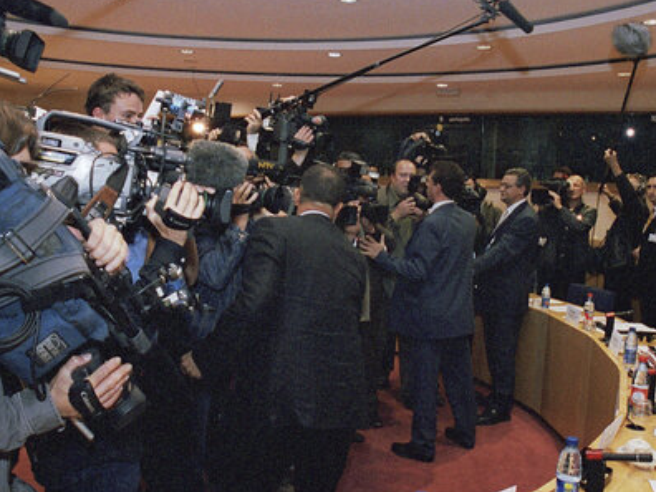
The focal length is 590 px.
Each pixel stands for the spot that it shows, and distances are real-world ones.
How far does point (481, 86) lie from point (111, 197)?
7.38 metres

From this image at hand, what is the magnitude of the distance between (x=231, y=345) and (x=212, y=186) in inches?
27.1

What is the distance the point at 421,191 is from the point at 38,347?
3508 millimetres

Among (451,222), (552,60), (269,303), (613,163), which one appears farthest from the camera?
(552,60)

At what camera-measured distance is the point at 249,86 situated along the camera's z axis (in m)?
8.67

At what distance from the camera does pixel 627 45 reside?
3884 millimetres

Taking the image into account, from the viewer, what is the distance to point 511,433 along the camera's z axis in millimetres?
4116

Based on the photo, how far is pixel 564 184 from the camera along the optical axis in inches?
202

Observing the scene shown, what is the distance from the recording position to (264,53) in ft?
22.0

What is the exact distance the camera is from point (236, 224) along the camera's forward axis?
8.35 feet

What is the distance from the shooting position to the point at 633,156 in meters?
7.93

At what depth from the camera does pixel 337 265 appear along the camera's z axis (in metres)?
2.20

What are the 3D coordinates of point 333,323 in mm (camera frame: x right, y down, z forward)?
(23, 287, 2175)

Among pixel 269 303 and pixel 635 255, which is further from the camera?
pixel 635 255

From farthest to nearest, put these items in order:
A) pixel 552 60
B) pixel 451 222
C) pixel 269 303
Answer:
pixel 552 60 > pixel 451 222 > pixel 269 303

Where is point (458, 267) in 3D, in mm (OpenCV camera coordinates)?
(802, 134, 3627)

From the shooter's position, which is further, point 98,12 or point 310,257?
point 98,12

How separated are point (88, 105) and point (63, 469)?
4.52 feet

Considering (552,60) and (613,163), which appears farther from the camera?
(552,60)

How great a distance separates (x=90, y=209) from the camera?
147 cm

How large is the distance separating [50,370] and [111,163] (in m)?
0.69

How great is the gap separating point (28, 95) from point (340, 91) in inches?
220

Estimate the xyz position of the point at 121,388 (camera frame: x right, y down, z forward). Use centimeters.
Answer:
(-43, 30, 126)
